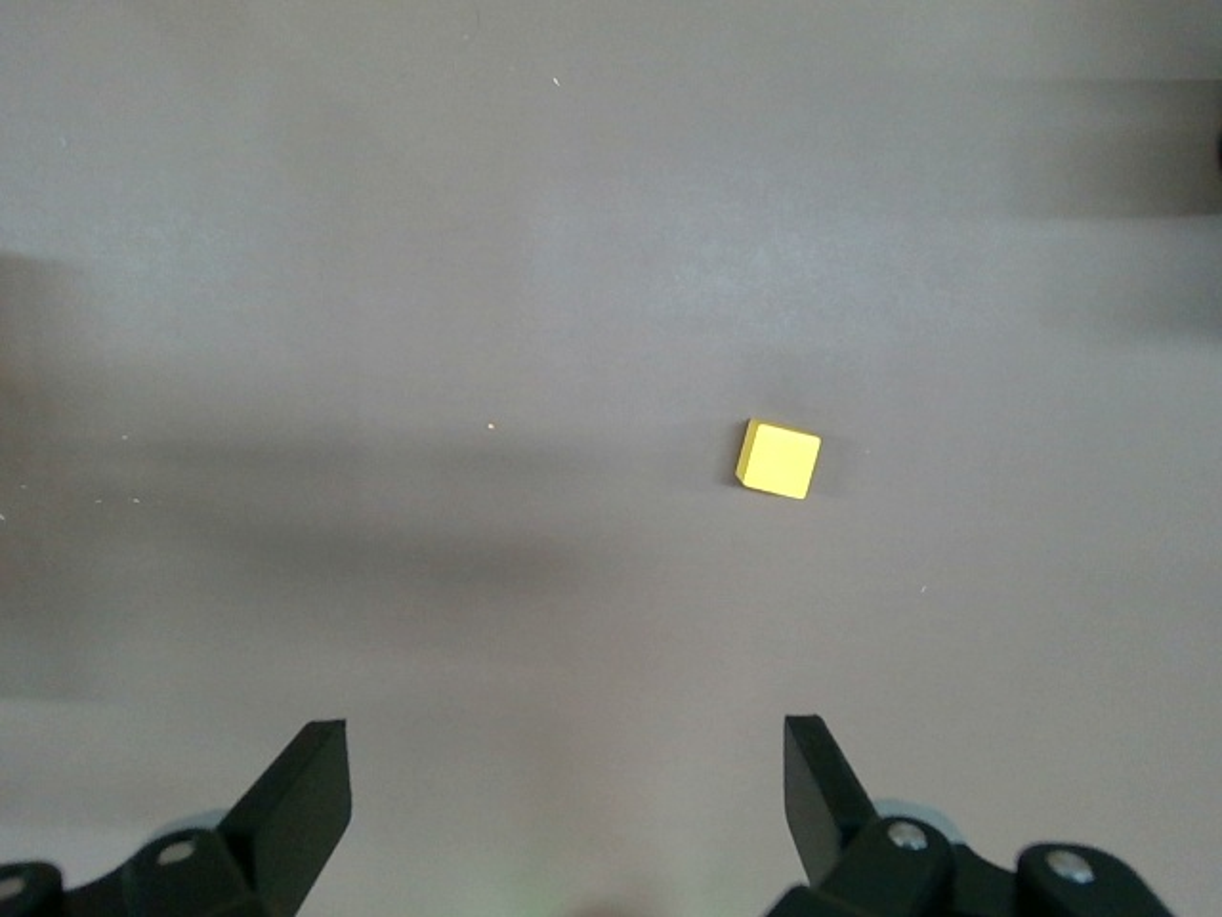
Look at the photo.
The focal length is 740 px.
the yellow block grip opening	5.6 cm
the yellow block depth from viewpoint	56.1 cm
